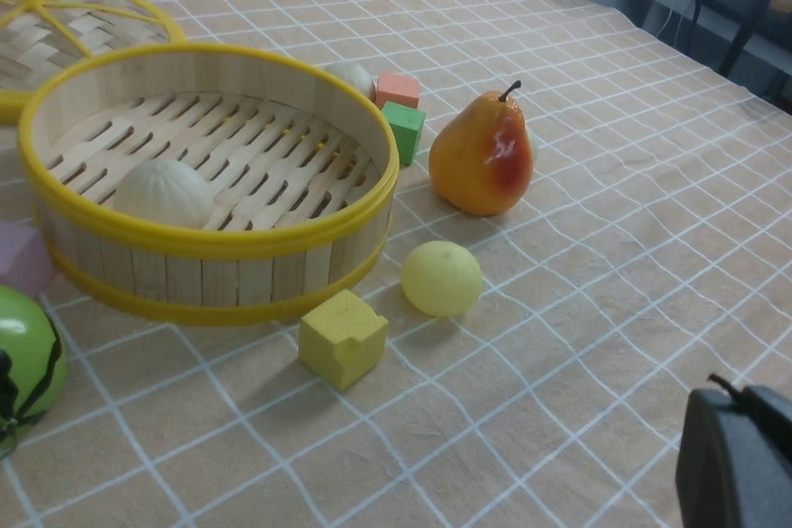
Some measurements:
estimated width of the pale yellow bun at (441, 278)	5.6 cm
farther one between the steamer basket at (218, 243) and the pale yellow bun at (441, 278)	the pale yellow bun
the pale yellow bun at (441, 278) to the steamer basket at (218, 243) straight line	13.6 cm
